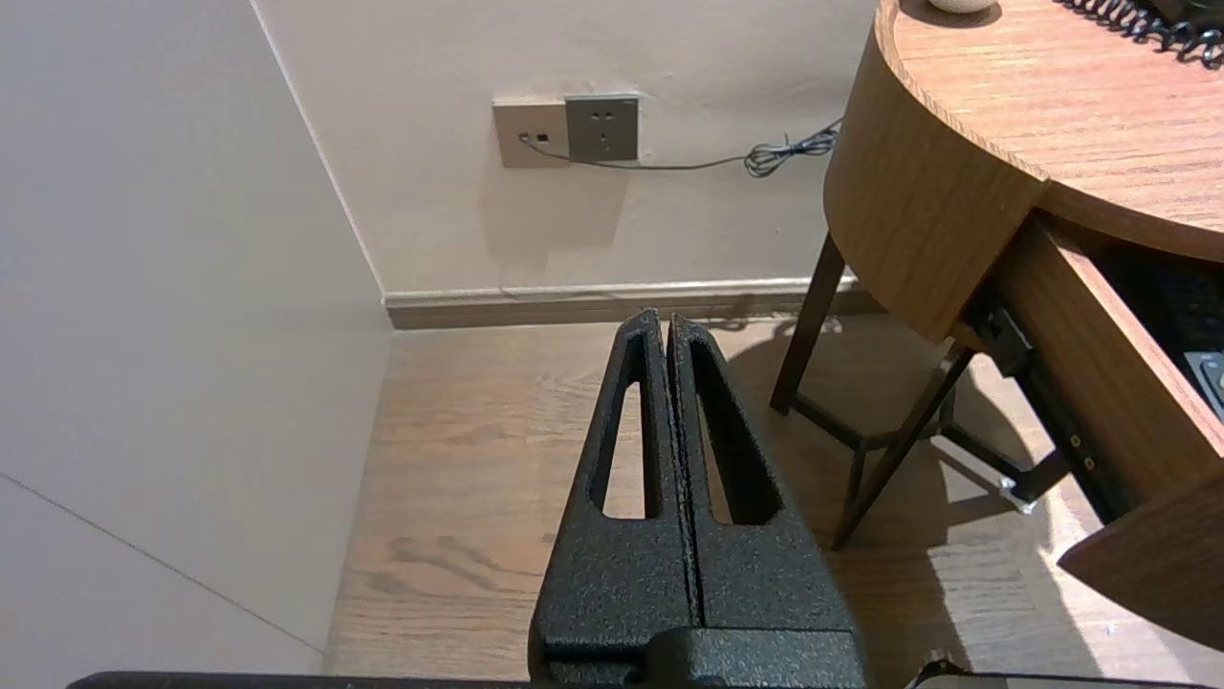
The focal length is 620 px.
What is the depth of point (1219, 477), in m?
0.28
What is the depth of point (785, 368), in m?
0.86
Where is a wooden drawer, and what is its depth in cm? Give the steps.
Pixel: (1153, 424)
Opposite edges: (1062, 390), (1145, 328)
Size in pixels = √((1145 - 1062)² + (390 - 328)²) = 104 px
Real size ≈ 5.7 cm
Distance = focal length × real size / size in pixels = 620 × 5.7 / 104 = 34.0 cm
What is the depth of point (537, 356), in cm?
101.1
